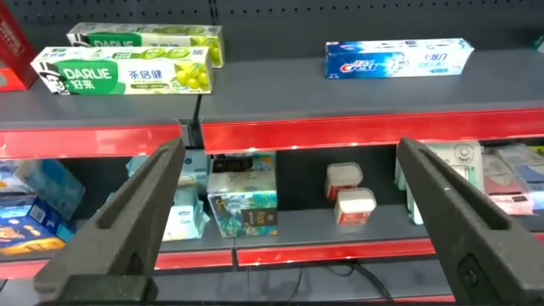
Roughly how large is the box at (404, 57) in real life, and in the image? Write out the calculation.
Physical span ≈ 18.9 cm
Endpoints: (325, 60), (469, 56)
Apparent span = √((469 − 325)² + (60 − 56)²) = 144 px
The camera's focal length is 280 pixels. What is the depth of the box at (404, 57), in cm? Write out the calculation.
Distance from the camera = focal length × physical span ÷ apparent span = 280 × 18.9 ÷ 144 = 36.8 cm
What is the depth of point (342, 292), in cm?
95.6
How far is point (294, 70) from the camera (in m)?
0.412
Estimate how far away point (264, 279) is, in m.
0.983
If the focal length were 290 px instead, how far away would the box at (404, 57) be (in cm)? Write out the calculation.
Distance from the camera = focal length × physical span ÷ apparent span = 290 × 18.9 ÷ 144 = 38.1 cm
